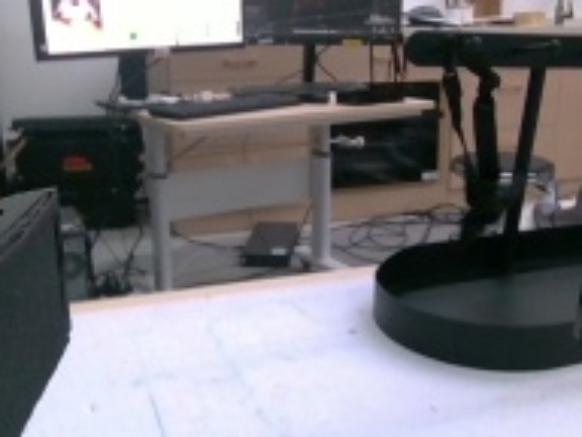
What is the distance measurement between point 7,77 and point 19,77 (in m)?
0.052

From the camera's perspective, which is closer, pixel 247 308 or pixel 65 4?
pixel 247 308

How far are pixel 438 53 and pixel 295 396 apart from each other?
0.246 meters

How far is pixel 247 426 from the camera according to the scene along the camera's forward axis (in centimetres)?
34.9

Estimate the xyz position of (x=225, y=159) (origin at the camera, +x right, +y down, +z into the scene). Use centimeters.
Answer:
(-26.5, -23.8, 262.4)

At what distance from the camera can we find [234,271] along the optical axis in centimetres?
236.6

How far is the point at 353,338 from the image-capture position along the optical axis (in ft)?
1.467

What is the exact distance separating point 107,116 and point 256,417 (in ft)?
8.515

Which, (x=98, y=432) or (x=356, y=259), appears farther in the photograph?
(x=356, y=259)

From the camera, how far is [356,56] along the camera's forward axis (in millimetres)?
2662

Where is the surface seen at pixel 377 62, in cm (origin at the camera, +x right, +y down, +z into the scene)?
(34.2, -62.8, 264.2)

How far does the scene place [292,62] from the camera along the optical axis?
2.671 metres

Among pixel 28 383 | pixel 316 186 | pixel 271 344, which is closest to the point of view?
pixel 28 383

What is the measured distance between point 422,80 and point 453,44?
2532mm

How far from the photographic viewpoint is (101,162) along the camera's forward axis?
2.712 meters

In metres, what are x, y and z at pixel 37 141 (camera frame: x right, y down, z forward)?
(-1.039, -0.317, 2.636)

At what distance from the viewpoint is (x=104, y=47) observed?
166.9cm

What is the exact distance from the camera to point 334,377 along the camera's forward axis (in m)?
0.397

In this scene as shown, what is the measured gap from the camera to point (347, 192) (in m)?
2.939

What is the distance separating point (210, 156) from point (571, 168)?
71.52 inches

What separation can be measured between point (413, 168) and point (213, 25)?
1.434 meters

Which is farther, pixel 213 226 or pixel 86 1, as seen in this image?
pixel 213 226

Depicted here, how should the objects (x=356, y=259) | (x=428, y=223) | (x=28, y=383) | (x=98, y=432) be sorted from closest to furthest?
(x=28, y=383)
(x=98, y=432)
(x=356, y=259)
(x=428, y=223)
